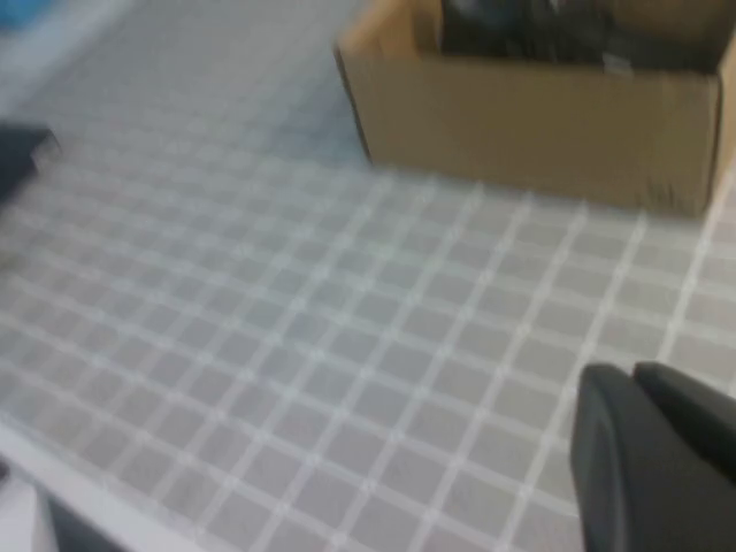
### Distance of the point at (415,96) from the lens (m)?
roughly 0.600 metres

### What distance separates the point at (480,206) from the camera (m)?
roughly 0.625 metres

### How long would a straight line from the point at (526,99) to the point at (473,71) be (m)?
roughly 0.047 metres

### What's the distance from my viewpoint to the point at (473,71) (m)?
roughly 0.547 metres

### Is the point at (308,55) nearer the camera than the point at (489,521), or is it the reverse?
the point at (489,521)

### Given the point at (561,418) and the point at (526,99), return the one closer to the camera.
the point at (561,418)

